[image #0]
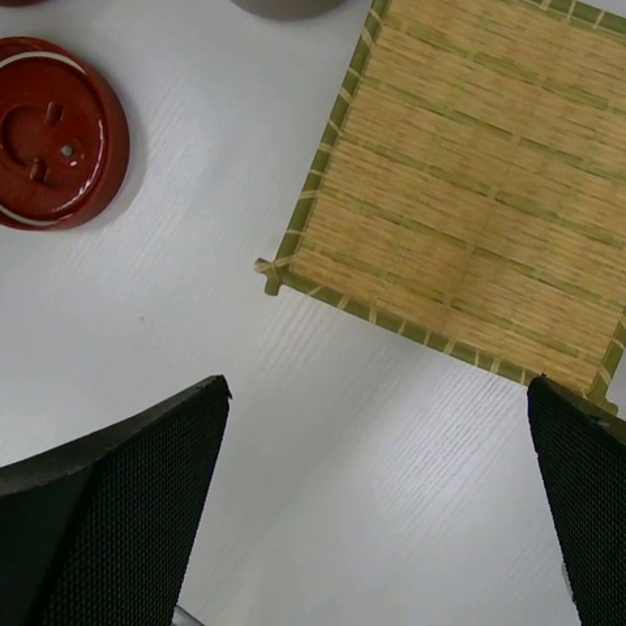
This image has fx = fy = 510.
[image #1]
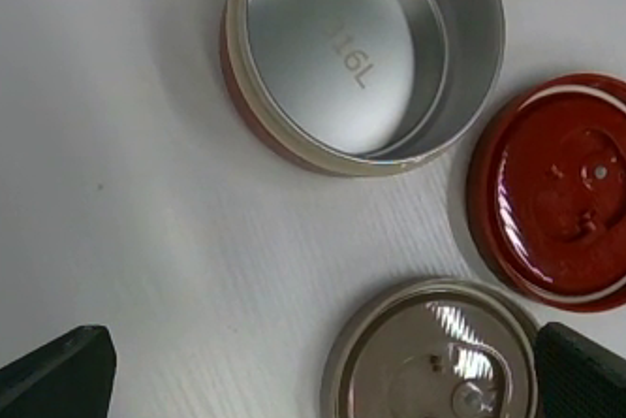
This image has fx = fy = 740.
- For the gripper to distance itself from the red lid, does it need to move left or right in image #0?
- right
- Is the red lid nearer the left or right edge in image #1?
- right
